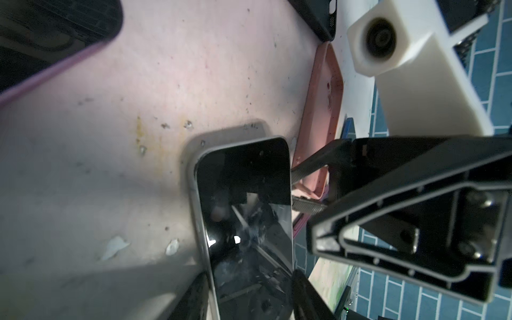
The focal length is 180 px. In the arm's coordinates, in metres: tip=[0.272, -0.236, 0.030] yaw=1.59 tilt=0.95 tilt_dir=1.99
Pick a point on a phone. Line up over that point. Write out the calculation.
Phone: pixel (239, 175)
Where the gripper would land: (233, 271)
Offset right in the image ≈ 0.006 m
Offset up in the image ≈ 0.050 m
Image right, in the arm's axes = (cos(yaw), sin(yaw)) = (cos(1.59), sin(1.59)) = (-0.019, 1.000)
Image up, in the arm's axes = (-sin(yaw), cos(yaw)) = (-1.000, -0.019)
Move = offset right × image right + offset up × image up = 0.006 × (-0.019, 1.000) + 0.050 × (-1.000, -0.019) = (-0.050, 0.005) m
New position = tip + move = (0.272, -0.236) + (-0.050, 0.005) = (0.222, -0.231) m
Length of the move = √((-0.050)² + 0.005²) = 0.050 m
Lined up to begin with (within 0.02 m)? 0.050 ≥ 0.02, so no
